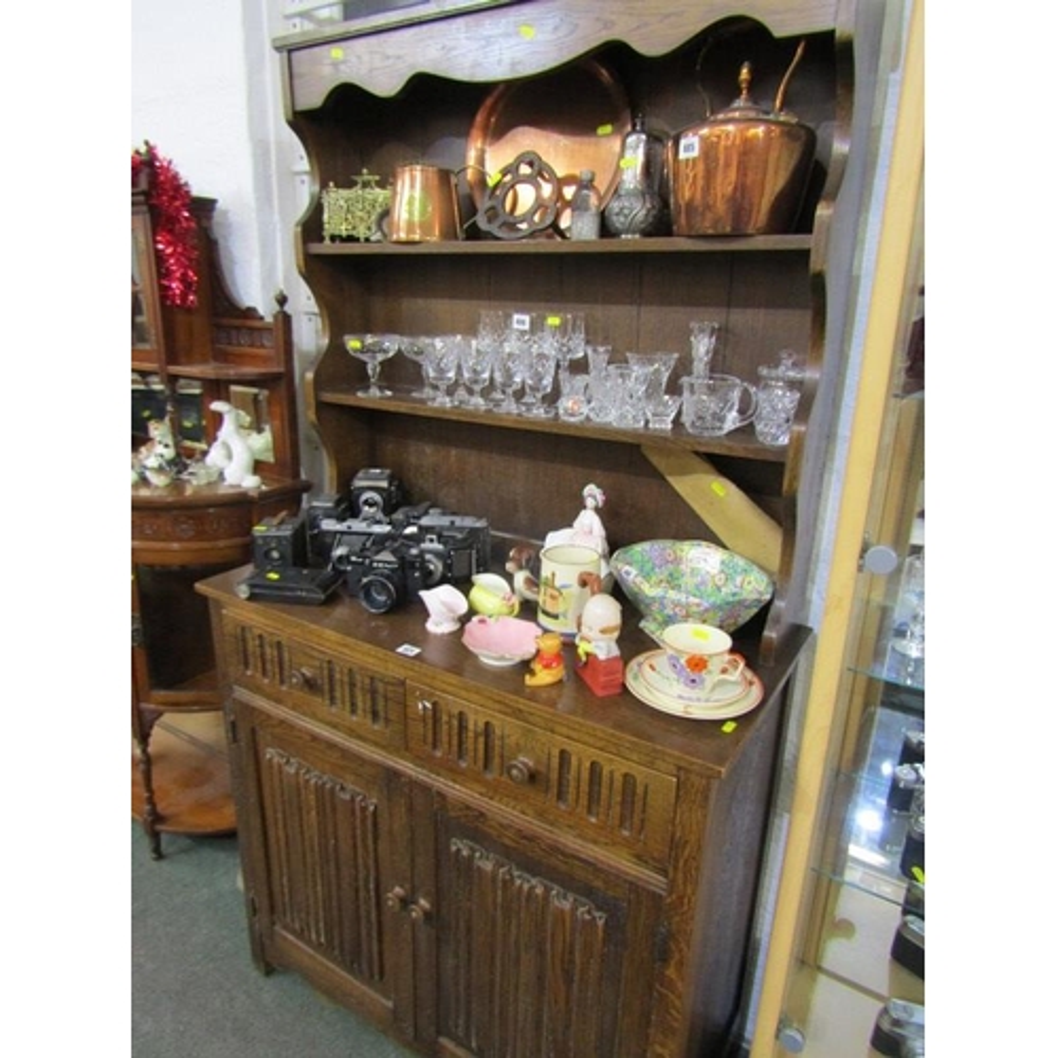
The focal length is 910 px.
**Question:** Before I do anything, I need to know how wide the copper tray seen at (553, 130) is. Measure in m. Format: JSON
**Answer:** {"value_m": 0.272}

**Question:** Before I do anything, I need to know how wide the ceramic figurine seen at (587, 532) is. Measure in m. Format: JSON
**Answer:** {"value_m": 0.097}

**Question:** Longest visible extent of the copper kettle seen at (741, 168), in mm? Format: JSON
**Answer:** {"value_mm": 292}

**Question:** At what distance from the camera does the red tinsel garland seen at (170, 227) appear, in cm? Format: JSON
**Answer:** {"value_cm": 186.1}

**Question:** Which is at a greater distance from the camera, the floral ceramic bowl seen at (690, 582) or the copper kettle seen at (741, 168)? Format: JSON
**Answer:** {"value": "floral ceramic bowl"}

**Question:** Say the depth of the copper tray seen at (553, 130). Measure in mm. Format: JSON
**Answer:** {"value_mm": 1485}

